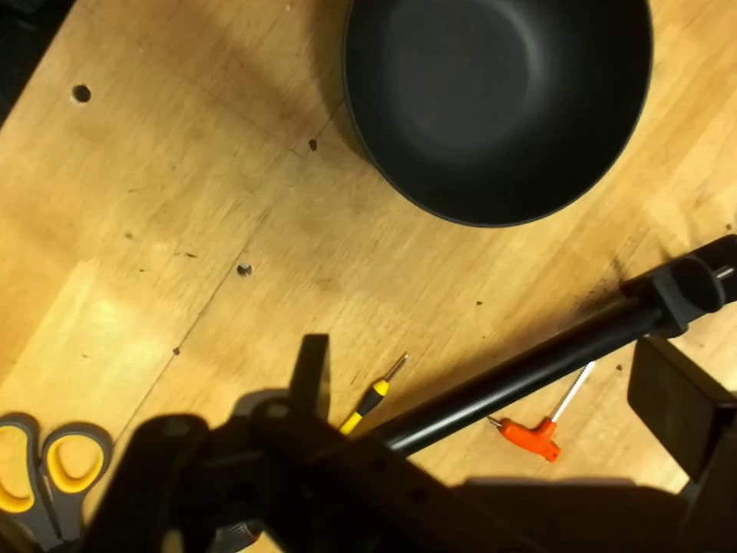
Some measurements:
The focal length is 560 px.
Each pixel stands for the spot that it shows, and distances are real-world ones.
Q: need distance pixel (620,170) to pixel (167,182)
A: 0.303 m
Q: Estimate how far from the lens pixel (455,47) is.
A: 0.341 m
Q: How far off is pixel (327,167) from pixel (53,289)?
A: 0.179 m
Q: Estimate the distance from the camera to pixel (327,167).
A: 0.350 m
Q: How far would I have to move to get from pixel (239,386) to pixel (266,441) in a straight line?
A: 0.286 m
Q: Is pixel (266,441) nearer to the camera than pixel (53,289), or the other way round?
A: pixel (266,441)
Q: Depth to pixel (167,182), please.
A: 0.333 m
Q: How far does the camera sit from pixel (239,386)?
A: 0.382 m
